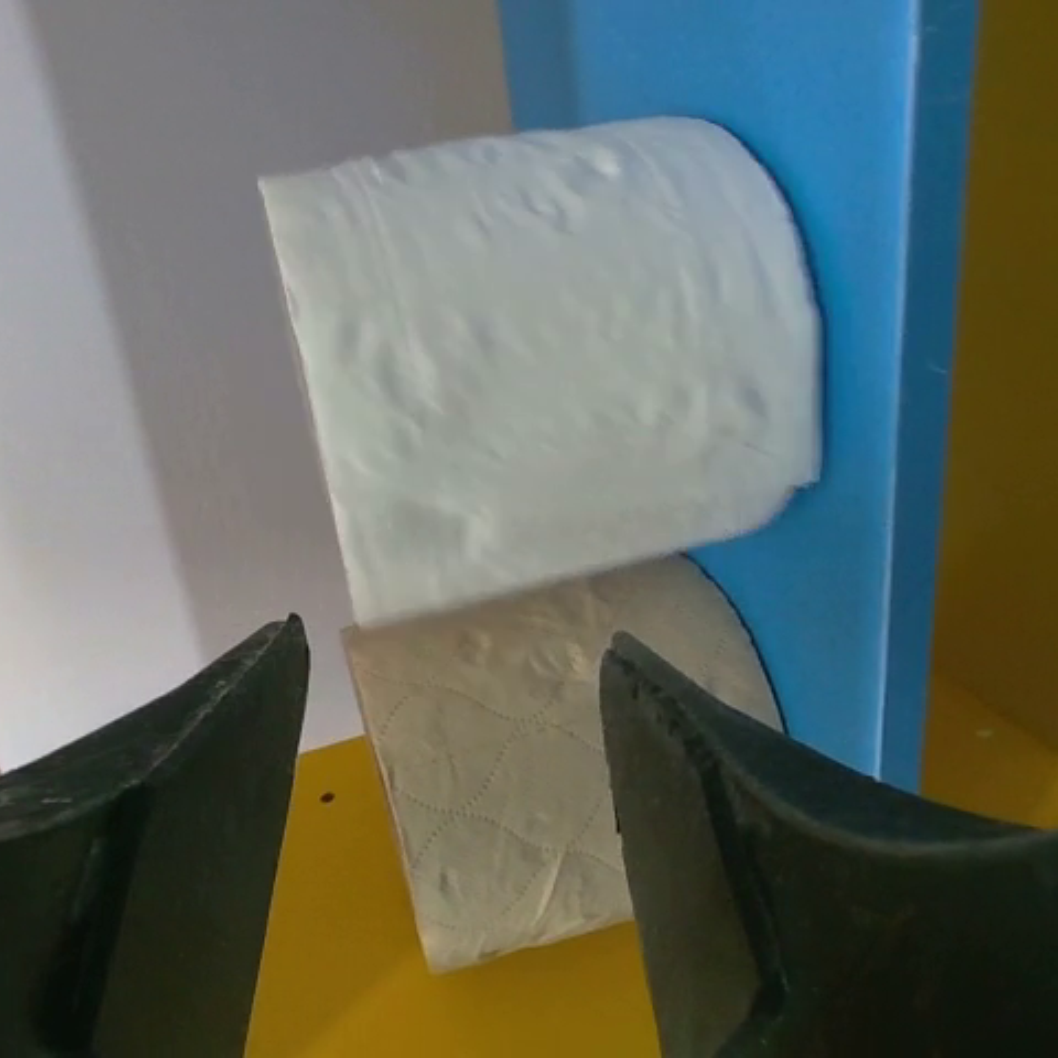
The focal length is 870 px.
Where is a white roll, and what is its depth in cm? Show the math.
Location: (556, 329)
Opposite edges: (311, 403), (813, 294)
Apparent size = √((813 − 311)² + (403 − 294)²) = 514 px
Physical size ≈ 10.5 cm
Depth = focal length × physical size / apparent size = 870 × 10.5 / 514 = 17.8 cm
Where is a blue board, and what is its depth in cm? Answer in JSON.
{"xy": [845, 93], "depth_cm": 15.4}
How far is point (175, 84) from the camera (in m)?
0.34
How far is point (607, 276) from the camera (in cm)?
18.3
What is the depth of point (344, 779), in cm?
36.3
